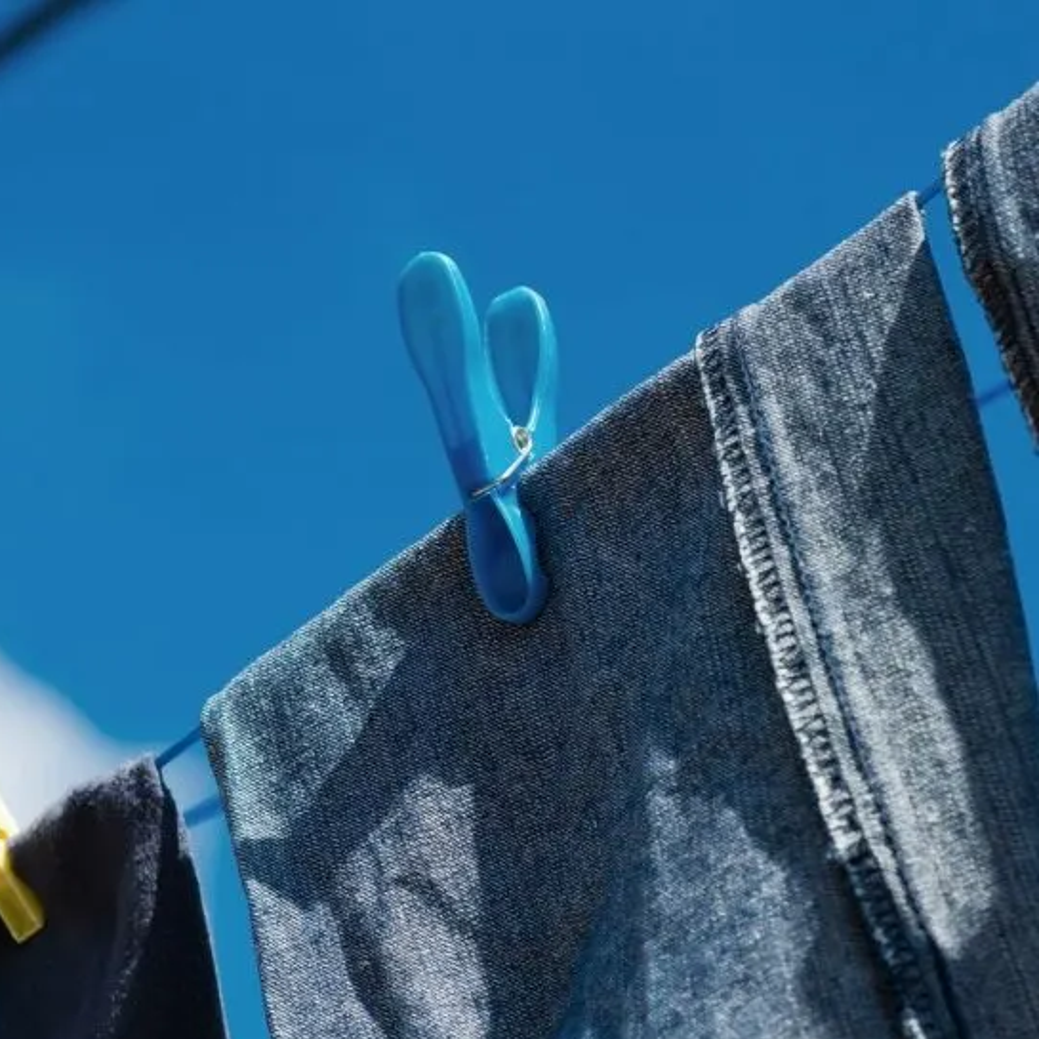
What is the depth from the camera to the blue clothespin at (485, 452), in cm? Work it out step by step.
Edge pixels: (428, 251), (534, 618)
Physical span across the view ≈ 7.3 cm
Apparent span = √((534 - 428)² + (618 - 251)²) = 382 px
Focal length ≈ 4290 px
Depth = focal length × physical span / apparent span = 4290 × 7.3 / 382 = 82.0 cm
